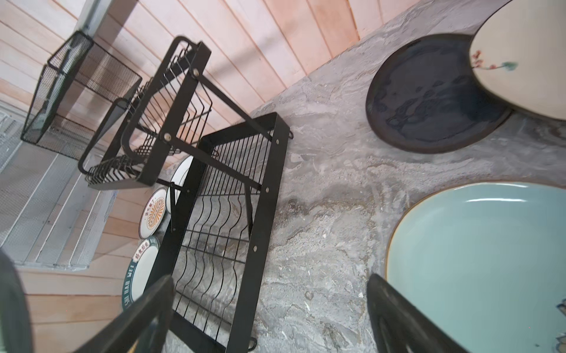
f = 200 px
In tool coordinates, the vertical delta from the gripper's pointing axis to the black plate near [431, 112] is 3.4 centimeters up.
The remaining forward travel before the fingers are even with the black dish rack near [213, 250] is 27.7 centimeters.
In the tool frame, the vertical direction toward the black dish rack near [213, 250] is down.
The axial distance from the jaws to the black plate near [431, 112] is 22.5 centimeters.
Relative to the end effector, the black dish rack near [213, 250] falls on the left.
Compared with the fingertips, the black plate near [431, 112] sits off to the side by 23.6 centimeters right.
